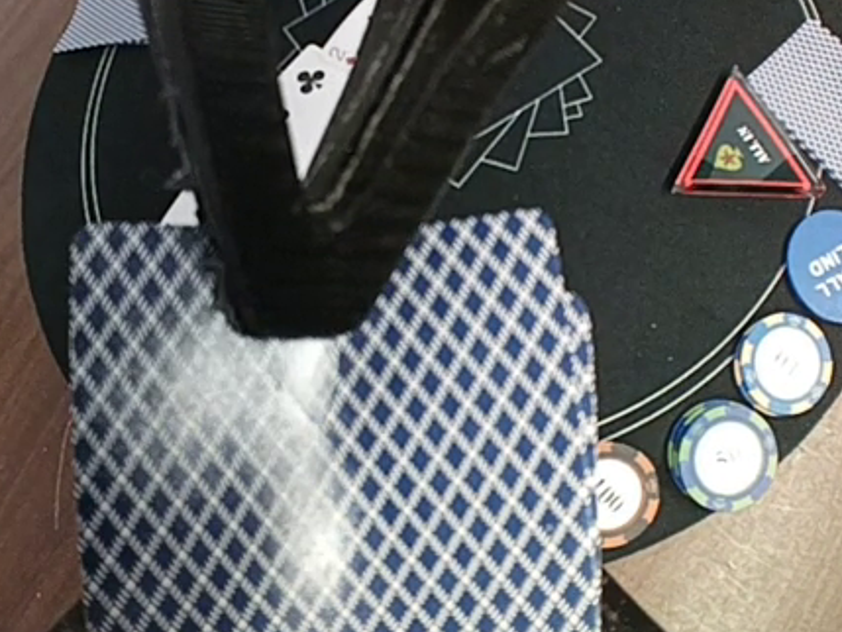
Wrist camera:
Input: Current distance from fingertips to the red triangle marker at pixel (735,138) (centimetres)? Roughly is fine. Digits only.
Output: 25
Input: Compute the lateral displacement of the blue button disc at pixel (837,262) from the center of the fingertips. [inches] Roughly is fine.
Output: 8 to the right
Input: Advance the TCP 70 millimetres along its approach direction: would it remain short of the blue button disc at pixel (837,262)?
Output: yes
